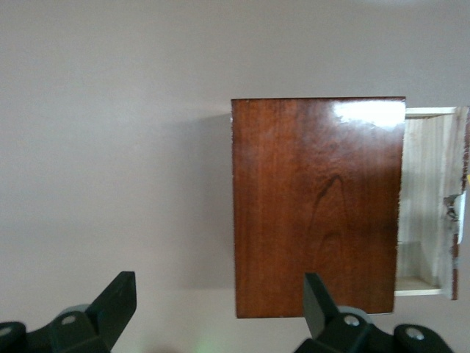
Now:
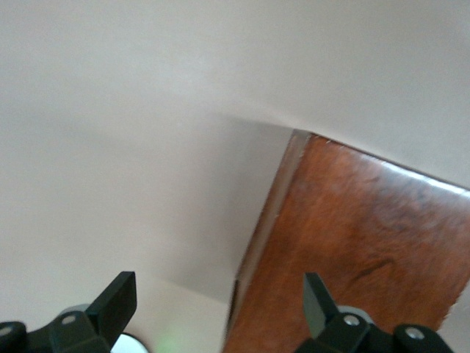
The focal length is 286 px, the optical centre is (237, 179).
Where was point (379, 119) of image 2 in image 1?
[297, 79]
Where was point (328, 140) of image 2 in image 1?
[247, 100]
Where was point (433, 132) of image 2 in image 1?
[344, 73]
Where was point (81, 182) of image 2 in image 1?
[69, 231]
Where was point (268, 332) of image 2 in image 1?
[267, 278]
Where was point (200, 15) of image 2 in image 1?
[119, 51]
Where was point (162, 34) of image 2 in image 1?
[94, 77]
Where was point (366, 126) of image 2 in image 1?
[290, 88]
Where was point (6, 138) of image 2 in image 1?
out of view
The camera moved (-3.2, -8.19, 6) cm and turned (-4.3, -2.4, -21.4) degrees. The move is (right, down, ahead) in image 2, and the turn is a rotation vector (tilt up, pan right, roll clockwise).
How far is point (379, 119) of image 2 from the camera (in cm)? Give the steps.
Match in image 1: (297, 79)
Lens distortion: small
Without the rotation = (297, 79) rotated by (4.3, 2.4, 21.4) degrees = (349, 86)
Shift in y = 86 − 119 = -33 px
Pixels from centre = 86 − 179 = -93 px
Depth = (focal length × move down − pixels from centre × move ahead) ÷ shift = (286 × (-8.19) − (-93) × 6) ÷ (-33) = (-2342.34 − (-558)) ÷ (-33) = -1784.34 ÷ (-33) = 54.1 cm
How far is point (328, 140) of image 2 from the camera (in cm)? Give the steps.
Match in image 1: (247, 100)
Lens distortion: small
Without the rotation = (247, 100) rotated by (4.3, 2.4, 21.4) degrees = (292, 88)
Shift in y = 88 − 140 = -52 px
Pixels from centre = 88 − 179 = -91 px
Depth = (focal length × move down − pixels from centre × move ahead) ÷ shift = (286 × (-8.19) − (-91) × 6) ÷ (-52) = (-2342.34 − (-546)) ÷ (-52) = -1796.34 ÷ (-52) = 34.5 cm
